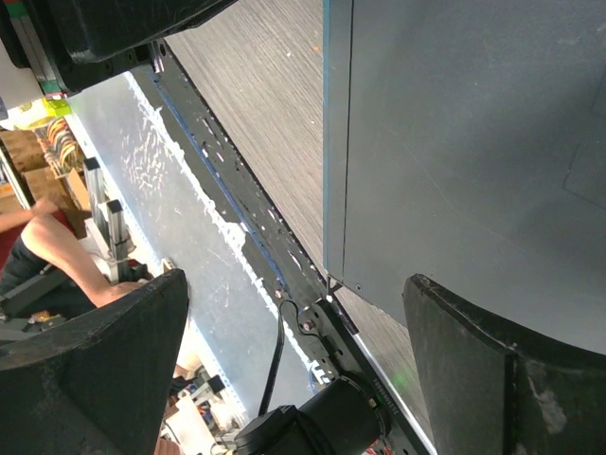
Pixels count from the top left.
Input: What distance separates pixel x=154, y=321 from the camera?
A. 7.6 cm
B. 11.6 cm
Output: B
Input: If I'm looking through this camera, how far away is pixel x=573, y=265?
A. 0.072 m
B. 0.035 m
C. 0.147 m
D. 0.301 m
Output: C
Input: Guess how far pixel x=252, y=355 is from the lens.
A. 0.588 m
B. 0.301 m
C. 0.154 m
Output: A
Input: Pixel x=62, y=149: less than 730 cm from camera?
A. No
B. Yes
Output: B
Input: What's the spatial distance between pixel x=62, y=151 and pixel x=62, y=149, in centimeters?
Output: 1.9 cm
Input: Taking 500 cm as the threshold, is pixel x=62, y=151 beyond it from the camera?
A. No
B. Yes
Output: A
